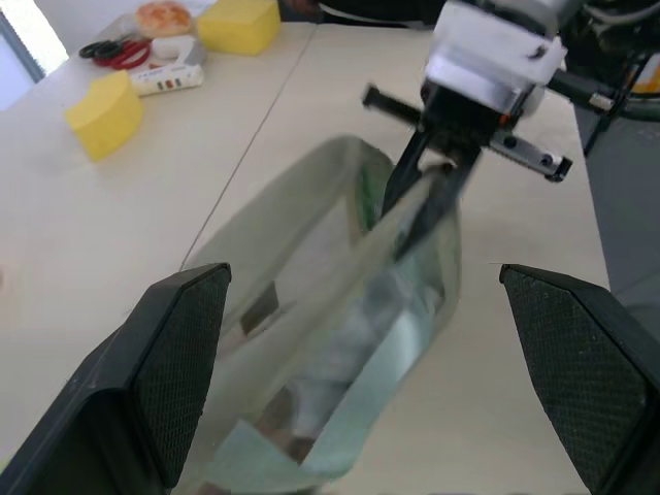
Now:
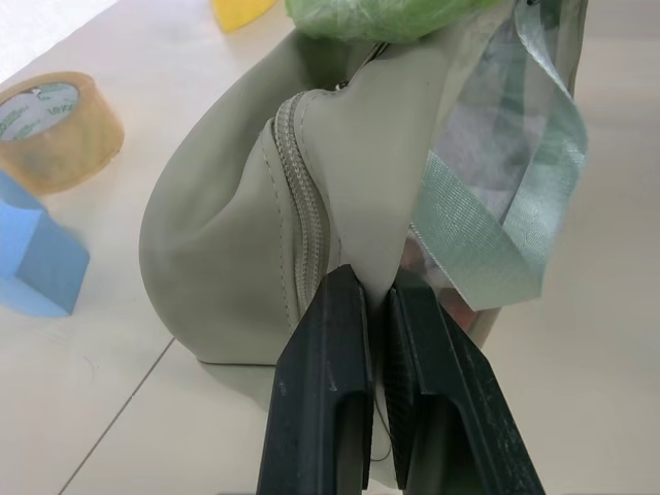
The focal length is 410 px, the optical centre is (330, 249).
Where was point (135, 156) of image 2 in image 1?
[15, 295]
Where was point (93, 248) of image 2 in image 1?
out of view
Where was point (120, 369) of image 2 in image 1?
out of view
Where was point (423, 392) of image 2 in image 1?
on the gripper
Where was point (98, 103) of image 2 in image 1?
out of view
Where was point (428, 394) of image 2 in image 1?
on the gripper
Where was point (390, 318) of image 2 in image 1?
on the gripper
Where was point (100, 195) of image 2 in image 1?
out of view
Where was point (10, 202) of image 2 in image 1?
out of view
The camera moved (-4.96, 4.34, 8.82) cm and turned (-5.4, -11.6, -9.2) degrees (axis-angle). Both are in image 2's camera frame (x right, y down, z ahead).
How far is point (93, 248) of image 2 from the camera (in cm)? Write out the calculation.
Match in image 1: out of view, so can't triangulate
Depth ≈ 29.3 cm
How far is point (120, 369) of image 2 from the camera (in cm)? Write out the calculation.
Match in image 1: out of view, so can't triangulate
Depth ≈ 23.5 cm
